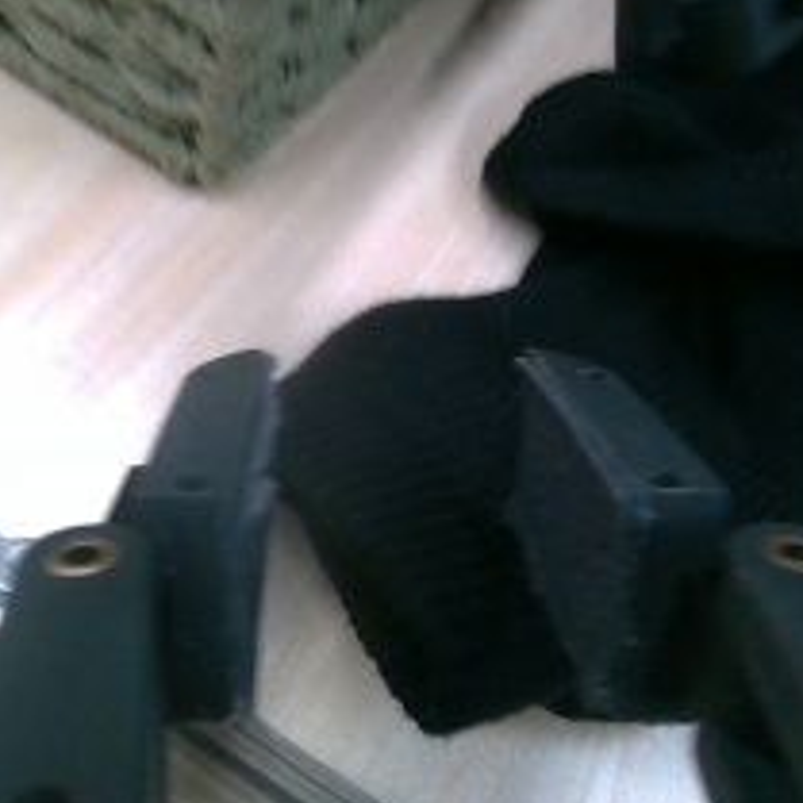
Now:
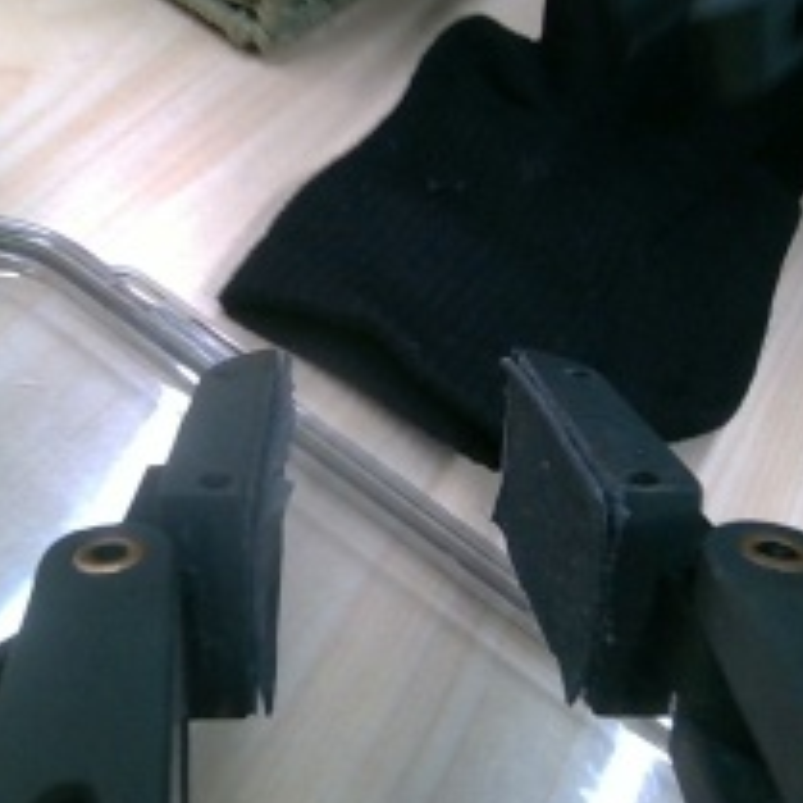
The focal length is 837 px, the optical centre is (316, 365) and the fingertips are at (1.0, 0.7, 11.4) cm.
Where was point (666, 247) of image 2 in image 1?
[738, 385]
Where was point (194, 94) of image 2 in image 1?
[122, 252]
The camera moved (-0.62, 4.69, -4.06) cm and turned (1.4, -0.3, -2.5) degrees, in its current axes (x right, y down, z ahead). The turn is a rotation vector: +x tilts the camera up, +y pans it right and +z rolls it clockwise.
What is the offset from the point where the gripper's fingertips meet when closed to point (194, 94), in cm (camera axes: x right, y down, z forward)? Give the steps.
Match in image 1: (122, 252)
Lens distortion: small
Corrected for the turn = (122, 252) rotated by (-1.4, 0.3, 2.5) degrees = (132, 265)
Shift in y = 265 - 94 = 171 px
Pixels from centre = 265 - 365 = -100 px
Depth = (focal length * move down - pixels from centre * move ahead) / shift = (837 * 4.69 - (-100) * (-4.06)) / 171 = (3925.53 - 406) / 171 = 3519.53 / 171 = 20.6 cm
Right of the camera = (x - centre x) * depth / focal length = (194 - 316) * 20.6 / 837 = -3.0 cm
Down from the camera = (y - centre y) * depth / focal length = (94 - 365) * 20.6 / 837 = -6.7 cm
From the fingertips = (right, down, depth) - fingertips = (-3.0, -6.7, 20.6) - (1.0, 0.7, 11.4) = (-4.0, -7.4, 9.2) cm
Would closing now pinch that exact spot? no
